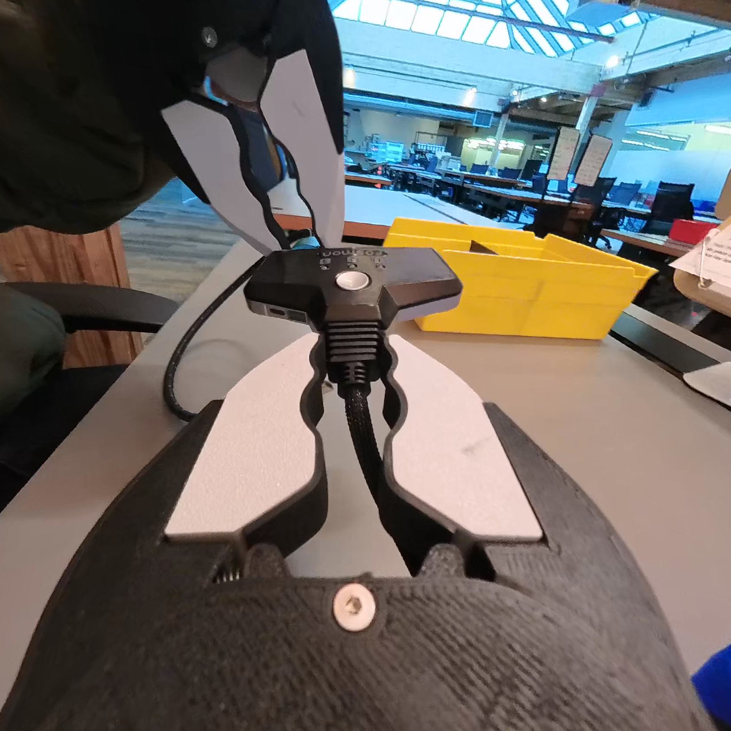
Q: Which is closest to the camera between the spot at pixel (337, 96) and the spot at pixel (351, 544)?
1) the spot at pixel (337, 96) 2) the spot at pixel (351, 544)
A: 1)
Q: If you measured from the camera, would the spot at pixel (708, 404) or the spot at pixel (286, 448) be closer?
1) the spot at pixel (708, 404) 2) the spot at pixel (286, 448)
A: 2)
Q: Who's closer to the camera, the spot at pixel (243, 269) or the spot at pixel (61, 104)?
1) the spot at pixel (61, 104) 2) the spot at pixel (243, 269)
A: 1)
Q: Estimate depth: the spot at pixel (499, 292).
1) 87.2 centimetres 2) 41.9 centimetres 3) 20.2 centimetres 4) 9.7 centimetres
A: 2)
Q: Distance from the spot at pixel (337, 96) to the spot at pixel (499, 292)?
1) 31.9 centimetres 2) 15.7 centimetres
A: 1)
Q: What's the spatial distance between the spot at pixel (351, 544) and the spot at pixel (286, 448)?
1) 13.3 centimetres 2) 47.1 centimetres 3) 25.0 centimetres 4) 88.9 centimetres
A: 1)
